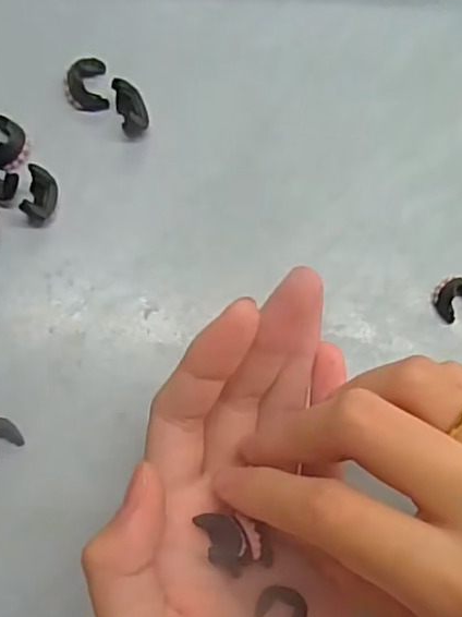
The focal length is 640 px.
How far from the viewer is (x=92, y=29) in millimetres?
247

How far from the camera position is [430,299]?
0.24m

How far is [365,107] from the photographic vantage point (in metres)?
0.25

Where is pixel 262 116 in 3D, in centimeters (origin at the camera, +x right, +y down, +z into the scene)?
(1.2, -6.4, 24.7)

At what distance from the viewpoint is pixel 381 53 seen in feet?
0.85

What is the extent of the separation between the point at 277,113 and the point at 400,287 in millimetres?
75

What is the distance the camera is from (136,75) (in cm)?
24.4

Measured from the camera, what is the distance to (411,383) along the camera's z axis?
0.16 m

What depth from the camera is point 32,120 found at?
23.6 centimetres

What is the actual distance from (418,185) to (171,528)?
15.5cm

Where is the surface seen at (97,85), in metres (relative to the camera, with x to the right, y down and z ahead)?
(-0.044, -0.070, 0.241)

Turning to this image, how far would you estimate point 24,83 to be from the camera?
0.24 meters

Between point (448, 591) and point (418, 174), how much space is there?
0.535ft

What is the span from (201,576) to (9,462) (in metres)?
0.08

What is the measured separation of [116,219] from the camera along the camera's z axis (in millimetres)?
234

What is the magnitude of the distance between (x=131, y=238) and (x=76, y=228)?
0.02m

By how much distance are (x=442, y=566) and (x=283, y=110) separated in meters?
0.17

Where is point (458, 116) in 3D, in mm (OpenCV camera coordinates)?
(86, -68, 257)
